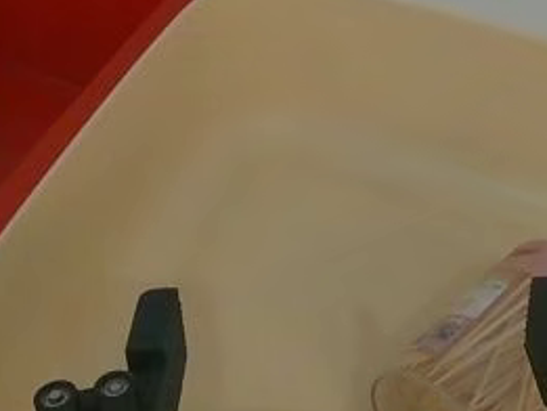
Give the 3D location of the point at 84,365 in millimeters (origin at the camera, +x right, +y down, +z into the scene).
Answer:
(-62, 52, 281)

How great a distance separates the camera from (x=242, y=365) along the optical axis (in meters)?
0.293

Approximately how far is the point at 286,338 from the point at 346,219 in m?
0.061

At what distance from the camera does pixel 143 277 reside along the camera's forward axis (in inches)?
12.10

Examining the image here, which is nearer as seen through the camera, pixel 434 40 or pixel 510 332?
pixel 510 332

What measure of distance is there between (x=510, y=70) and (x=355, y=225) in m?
0.088

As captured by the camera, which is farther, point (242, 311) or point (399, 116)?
point (399, 116)

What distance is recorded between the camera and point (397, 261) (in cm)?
32.8

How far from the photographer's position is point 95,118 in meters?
0.255

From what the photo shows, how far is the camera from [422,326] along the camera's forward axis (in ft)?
1.020

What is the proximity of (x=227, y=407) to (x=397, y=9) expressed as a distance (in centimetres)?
16.1

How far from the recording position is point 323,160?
1.167ft

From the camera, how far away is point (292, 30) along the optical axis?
0.334m

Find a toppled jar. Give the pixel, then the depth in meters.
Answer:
(495,349), 0.247 meters

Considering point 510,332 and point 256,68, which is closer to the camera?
point 510,332

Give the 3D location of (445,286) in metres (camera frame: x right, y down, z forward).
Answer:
(0.067, 0.031, 0.323)

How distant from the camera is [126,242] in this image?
0.303 m

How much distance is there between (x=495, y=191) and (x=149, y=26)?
0.532 ft
